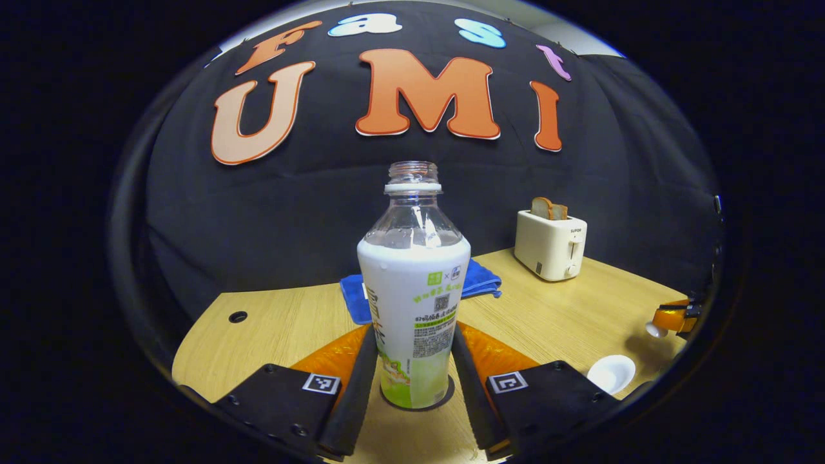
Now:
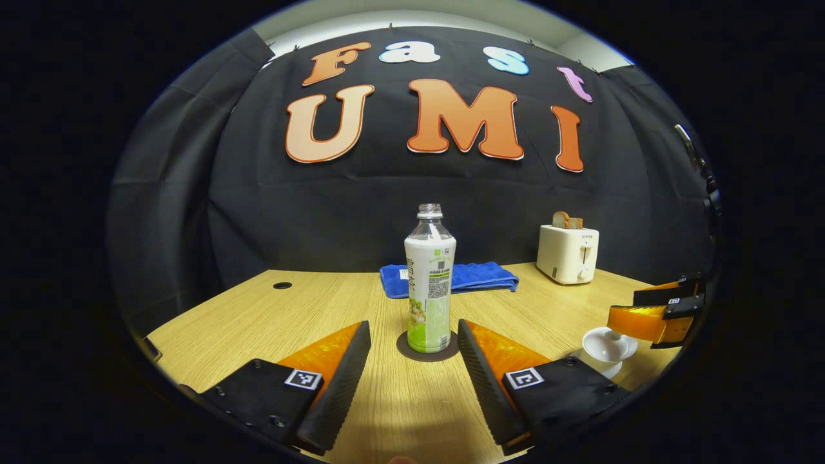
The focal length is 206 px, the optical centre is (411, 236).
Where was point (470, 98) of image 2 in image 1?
[437, 69]
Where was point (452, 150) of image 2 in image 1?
[413, 130]
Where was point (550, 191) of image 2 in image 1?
[527, 173]
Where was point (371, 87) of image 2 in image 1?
[312, 64]
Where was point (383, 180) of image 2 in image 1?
[326, 175]
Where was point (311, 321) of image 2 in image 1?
hidden
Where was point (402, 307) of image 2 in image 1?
hidden
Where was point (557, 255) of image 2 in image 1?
[543, 250]
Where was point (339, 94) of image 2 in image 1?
[272, 76]
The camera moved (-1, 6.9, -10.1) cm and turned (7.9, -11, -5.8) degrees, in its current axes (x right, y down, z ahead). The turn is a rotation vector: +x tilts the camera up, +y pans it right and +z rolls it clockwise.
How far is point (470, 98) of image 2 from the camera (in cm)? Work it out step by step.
Same point in image 1: (437, 69)
Lens distortion: too large to triangulate
Estimated depth ~ 50.4 cm
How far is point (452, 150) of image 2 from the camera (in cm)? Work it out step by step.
Same point in image 1: (413, 130)
Lens distortion: too large to triangulate
Estimated depth ~ 53.3 cm
